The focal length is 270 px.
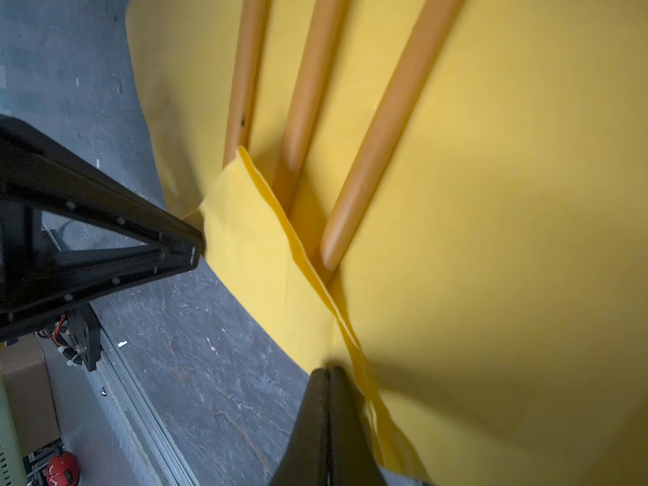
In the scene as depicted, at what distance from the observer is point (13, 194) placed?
8.5cm

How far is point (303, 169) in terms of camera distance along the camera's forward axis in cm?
8.7

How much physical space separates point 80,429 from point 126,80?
1.766 feet

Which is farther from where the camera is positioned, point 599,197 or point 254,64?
point 254,64

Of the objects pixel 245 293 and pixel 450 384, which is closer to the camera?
pixel 450 384

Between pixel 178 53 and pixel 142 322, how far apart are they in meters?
0.18

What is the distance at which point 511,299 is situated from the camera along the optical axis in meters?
0.06

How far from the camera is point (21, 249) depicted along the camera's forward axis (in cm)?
10.3

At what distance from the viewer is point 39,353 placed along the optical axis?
1.855 feet

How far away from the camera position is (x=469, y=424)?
0.237 feet

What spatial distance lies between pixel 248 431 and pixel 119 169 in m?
0.18

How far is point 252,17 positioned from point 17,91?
1.508 ft

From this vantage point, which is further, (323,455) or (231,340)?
(231,340)

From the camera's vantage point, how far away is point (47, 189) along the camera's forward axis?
0.09 metres

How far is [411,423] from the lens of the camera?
8.2 centimetres

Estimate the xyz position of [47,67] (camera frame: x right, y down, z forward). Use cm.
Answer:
(-25.4, -15.1, 24.8)

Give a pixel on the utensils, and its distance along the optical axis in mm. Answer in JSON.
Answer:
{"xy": [389, 118], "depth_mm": 65}

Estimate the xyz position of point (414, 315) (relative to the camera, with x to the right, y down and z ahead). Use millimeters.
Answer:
(25, 19, 75)
